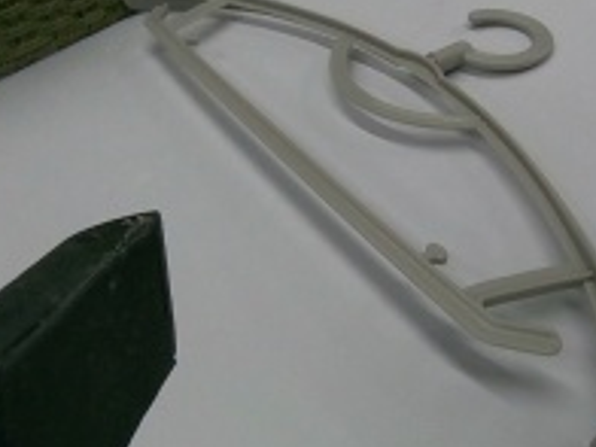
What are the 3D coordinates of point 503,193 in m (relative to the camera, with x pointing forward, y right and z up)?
(0.286, 0.092, 0.014)

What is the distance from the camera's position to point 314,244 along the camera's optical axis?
0.940 feet

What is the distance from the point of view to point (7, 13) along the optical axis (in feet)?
1.373

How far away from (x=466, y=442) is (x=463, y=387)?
0.020 meters

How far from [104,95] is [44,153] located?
53mm

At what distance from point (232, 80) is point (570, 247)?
0.222 m

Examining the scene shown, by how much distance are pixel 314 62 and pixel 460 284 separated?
18.7 centimetres

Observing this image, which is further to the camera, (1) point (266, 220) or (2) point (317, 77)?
(2) point (317, 77)

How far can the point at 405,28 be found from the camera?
397 millimetres

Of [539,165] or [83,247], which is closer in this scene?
[83,247]

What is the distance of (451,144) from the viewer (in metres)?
0.315

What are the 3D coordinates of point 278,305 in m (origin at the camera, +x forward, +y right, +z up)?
(0.268, -0.007, -0.032)

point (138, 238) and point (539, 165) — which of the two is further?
point (539, 165)

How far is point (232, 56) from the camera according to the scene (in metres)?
0.408

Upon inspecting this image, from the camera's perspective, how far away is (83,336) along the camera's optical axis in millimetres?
76

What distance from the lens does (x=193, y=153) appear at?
0.347m

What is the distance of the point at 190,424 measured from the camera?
239mm

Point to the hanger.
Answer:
(418, 165)
